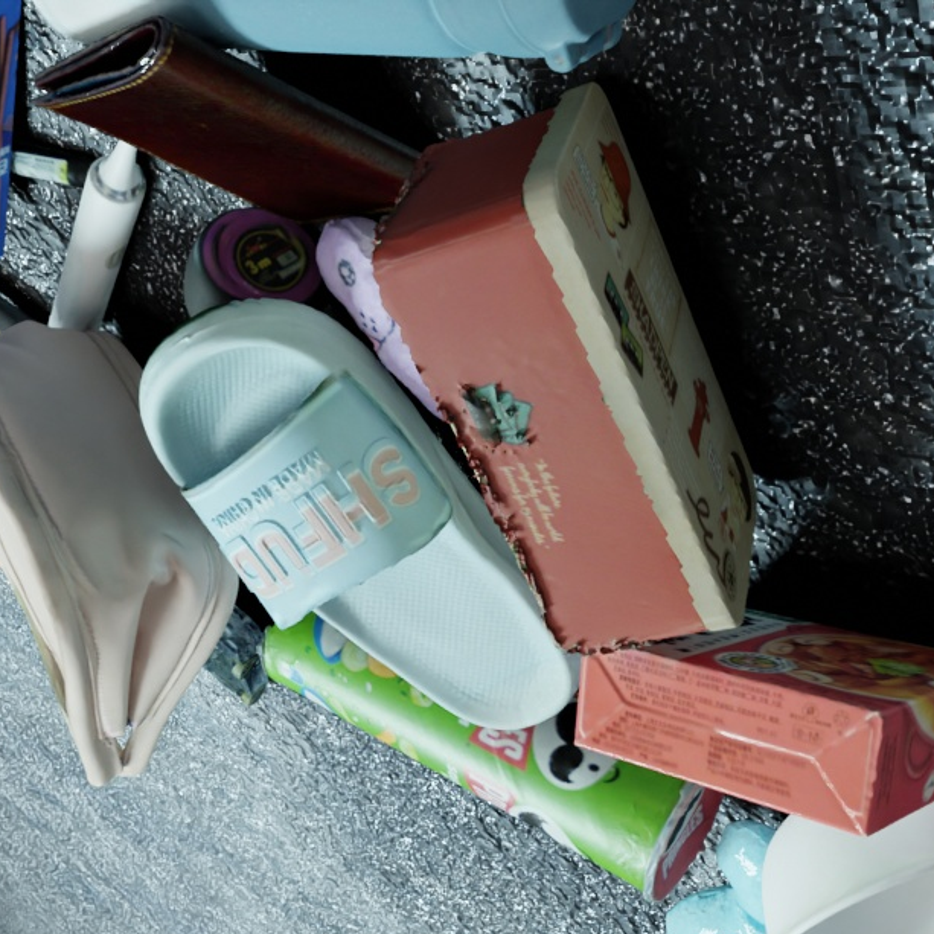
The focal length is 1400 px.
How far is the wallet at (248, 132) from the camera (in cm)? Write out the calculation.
Edges: (72, 54), (395, 200)
Actual span across the view ~ 12.5 cm
Span in pixels = sqrt((395 - 72)**2 + (200 - 54)**2) = 354 px
Depth = focal length * actual span / span in pixels = 1400 * 12.5 / 354 = 49.4 cm
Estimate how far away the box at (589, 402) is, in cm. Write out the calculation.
Edges: (473, 134), (672, 637)
Actual span across the view ~ 17.8 cm
Span in pixels = sqrt((672 - 473)**2 + (637 - 134)**2) = 541 px
Depth = focal length * actual span / span in pixels = 1400 * 17.8 / 541 = 46.1 cm
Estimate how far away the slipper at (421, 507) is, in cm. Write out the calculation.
Edges: (204, 310), (507, 729)
Actual span across the view ~ 21.4 cm
Span in pixels = sqrt((507 - 204)**2 + (729 - 310)**2) = 517 px
Depth = focal length * actual span / span in pixels = 1400 * 21.4 / 517 = 57.9 cm
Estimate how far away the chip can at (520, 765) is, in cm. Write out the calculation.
Edges: (276, 627), (690, 865)
Actual span across the view ~ 23.6 cm
Span in pixels = sqrt((690 - 276)**2 + (865 - 627)**2) = 478 px
Depth = focal length * actual span / span in pixels = 1400 * 23.6 / 478 = 69.1 cm
